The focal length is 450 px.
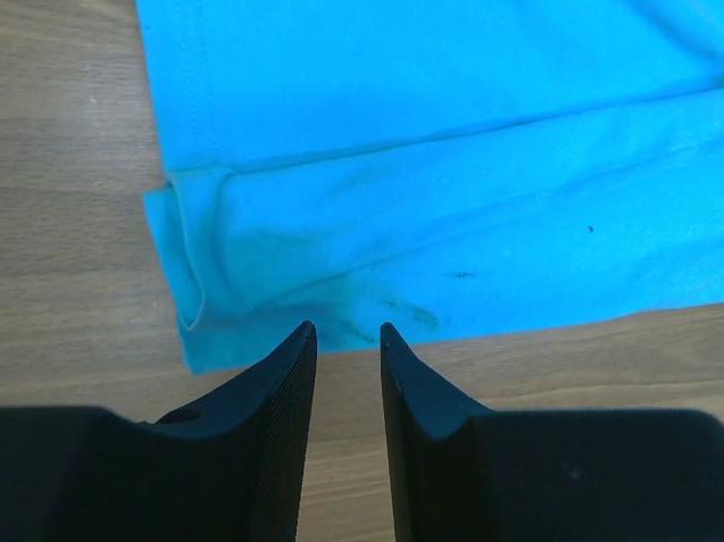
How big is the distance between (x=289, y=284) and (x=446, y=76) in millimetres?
92

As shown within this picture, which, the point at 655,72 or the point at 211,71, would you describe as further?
the point at 655,72

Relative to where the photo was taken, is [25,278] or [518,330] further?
[518,330]

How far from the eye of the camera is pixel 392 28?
0.148m

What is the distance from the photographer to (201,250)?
0.151 metres

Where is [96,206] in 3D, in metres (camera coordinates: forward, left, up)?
(0.146, 0.087, 0.021)

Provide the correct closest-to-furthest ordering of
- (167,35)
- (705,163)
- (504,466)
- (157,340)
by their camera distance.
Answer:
(504,466) < (167,35) < (157,340) < (705,163)

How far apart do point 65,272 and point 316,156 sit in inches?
3.68

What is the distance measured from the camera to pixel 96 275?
5.97 inches

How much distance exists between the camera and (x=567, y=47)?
0.530 ft

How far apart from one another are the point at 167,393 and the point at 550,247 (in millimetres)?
162

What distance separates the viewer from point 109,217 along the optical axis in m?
0.148

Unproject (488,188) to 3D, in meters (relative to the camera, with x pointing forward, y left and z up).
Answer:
(0.167, -0.048, 0.031)

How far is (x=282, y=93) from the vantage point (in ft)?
0.479

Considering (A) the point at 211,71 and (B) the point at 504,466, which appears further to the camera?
(A) the point at 211,71

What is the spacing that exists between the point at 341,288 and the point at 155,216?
0.069m

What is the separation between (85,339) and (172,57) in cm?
10.0

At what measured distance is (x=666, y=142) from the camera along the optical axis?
0.180m

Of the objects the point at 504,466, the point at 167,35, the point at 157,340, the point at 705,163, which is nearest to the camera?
the point at 504,466

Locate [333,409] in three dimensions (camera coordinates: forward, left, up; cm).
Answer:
(18.5, 1.2, -5.8)

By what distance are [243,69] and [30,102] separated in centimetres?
6.5

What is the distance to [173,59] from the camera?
0.138 meters

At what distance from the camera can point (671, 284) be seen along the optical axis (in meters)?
0.200
